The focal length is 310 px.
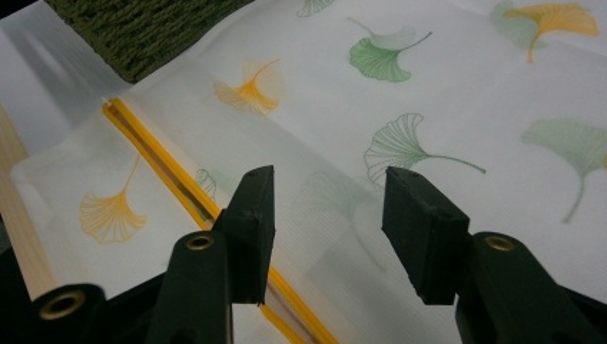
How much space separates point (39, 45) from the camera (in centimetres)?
32.4

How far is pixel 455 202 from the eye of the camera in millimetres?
159

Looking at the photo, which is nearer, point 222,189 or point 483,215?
point 483,215

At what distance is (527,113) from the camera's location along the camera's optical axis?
0.177m

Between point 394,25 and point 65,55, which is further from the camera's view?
point 65,55

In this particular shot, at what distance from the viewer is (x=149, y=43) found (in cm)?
24.9

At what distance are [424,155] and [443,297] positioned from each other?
0.113 metres

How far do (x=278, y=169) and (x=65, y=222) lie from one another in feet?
0.468

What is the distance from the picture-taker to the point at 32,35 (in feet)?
1.109

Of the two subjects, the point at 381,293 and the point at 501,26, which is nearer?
the point at 381,293

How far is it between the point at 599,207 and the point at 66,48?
436 millimetres

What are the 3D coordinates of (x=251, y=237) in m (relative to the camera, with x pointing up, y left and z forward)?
(-0.015, 0.012, 0.070)

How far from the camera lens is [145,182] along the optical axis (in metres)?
0.202

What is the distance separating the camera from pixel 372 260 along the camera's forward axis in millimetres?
151

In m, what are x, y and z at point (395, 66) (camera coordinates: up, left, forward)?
(0.072, -0.064, 0.214)

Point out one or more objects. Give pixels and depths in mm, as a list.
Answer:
- zipper (163, 172): 201 mm

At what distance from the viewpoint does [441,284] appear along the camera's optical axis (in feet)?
0.243

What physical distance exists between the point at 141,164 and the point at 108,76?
0.118 meters
